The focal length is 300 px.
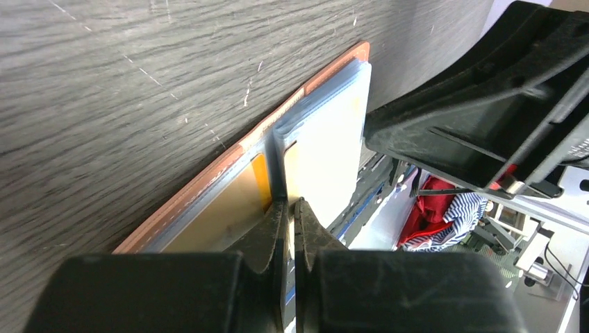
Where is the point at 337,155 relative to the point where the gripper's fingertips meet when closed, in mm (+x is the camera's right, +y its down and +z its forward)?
(26, -25, 16)

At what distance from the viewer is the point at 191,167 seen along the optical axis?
0.100 meters

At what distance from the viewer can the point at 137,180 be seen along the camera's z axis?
8.5cm

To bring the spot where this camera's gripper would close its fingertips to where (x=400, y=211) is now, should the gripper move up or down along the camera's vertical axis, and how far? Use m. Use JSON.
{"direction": "down", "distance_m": 0.066}

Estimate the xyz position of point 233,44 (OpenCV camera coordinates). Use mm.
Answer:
(-19, -39, 93)

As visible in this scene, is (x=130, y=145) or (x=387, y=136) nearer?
(x=130, y=145)

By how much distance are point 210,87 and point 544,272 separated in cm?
98.8

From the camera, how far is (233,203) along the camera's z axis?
0.379 ft

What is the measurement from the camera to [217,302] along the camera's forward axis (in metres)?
0.031

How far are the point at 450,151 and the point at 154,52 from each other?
6.69 inches

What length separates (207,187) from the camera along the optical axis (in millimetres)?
105

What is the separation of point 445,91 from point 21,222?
202 millimetres

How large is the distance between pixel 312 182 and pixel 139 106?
3.71 inches

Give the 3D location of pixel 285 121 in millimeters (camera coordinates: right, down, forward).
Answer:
(-4, -20, 125)

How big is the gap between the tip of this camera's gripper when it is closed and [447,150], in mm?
105

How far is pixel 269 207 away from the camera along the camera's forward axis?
130 millimetres

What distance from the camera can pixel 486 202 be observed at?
787 millimetres

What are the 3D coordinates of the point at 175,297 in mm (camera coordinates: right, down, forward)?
(-12, 14, 31)

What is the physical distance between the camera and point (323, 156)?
152 mm

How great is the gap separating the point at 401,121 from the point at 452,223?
2.203ft

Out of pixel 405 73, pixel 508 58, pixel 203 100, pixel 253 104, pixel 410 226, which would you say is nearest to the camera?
pixel 203 100

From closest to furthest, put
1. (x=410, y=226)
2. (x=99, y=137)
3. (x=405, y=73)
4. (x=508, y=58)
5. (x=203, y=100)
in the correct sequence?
(x=99, y=137), (x=203, y=100), (x=508, y=58), (x=405, y=73), (x=410, y=226)

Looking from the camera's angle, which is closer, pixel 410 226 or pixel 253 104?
pixel 253 104

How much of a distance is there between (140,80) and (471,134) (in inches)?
6.89

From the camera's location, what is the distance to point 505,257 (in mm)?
1246

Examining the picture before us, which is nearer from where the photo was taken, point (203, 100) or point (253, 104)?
point (203, 100)

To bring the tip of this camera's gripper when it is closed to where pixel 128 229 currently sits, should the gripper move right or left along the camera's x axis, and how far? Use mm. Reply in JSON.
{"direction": "left", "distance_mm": 47}
